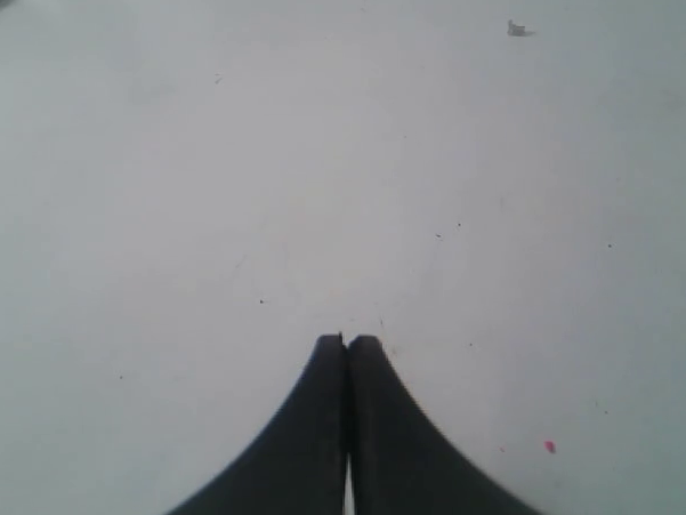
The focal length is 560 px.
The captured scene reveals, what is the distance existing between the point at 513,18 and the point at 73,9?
481 millimetres

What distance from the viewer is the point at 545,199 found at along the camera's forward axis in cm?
33.6

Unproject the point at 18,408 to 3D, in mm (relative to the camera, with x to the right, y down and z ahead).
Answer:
(-157, 73, 279)

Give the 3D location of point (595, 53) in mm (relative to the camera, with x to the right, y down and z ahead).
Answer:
(203, -165, 449)

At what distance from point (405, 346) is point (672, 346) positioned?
0.120 metres

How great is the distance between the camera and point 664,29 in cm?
46.8

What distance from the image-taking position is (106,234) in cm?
35.4

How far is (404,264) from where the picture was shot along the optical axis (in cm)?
31.0

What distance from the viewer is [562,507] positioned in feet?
0.713

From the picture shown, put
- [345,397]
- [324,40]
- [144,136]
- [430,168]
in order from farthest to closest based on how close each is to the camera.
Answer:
1. [324,40]
2. [144,136]
3. [430,168]
4. [345,397]

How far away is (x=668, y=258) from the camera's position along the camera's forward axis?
298 millimetres

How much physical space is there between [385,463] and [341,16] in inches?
21.63

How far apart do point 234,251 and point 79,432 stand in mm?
121

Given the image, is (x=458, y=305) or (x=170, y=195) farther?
(x=170, y=195)

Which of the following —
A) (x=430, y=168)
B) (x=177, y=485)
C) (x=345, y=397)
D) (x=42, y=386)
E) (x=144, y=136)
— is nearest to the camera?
(x=345, y=397)

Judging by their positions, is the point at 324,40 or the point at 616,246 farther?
the point at 324,40

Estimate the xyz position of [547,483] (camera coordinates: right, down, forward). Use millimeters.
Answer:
(78, 86, 223)

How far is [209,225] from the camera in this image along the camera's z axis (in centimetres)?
35.0

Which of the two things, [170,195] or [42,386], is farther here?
[170,195]

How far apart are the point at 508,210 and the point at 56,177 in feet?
1.020

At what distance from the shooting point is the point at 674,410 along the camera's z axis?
23.9 cm

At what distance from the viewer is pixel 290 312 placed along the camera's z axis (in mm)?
296
